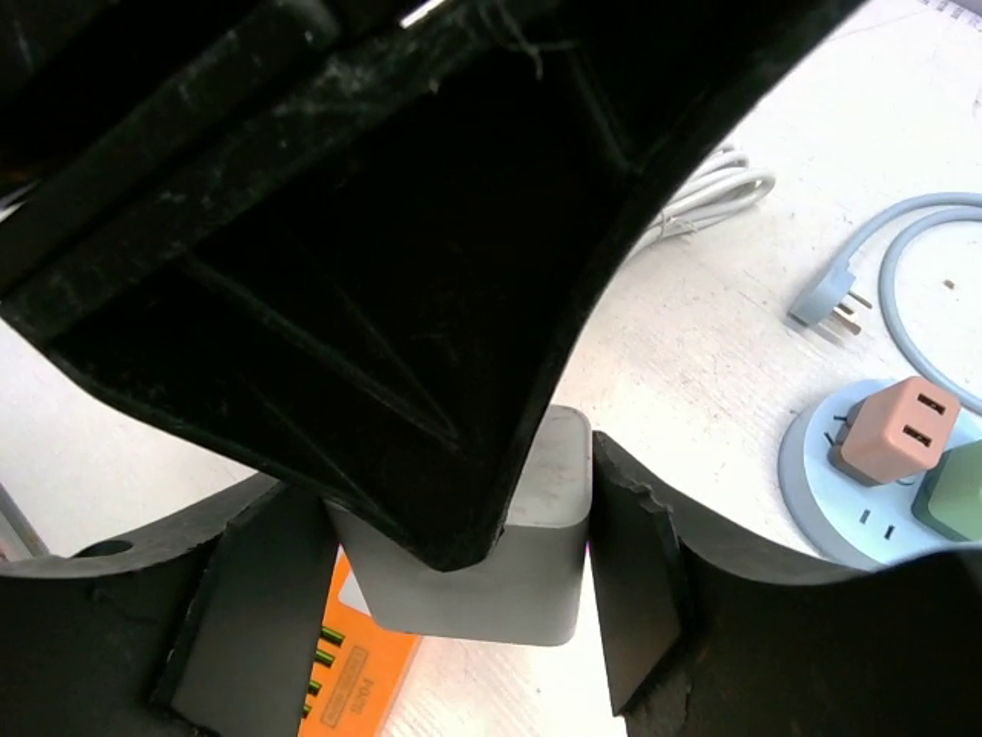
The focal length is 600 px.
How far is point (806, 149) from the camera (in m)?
0.415
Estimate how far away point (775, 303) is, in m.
0.370
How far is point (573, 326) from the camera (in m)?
0.068
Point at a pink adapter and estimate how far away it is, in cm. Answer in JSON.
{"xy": [895, 430], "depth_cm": 26.1}
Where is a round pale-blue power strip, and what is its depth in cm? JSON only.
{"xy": [860, 515], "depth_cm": 29.2}
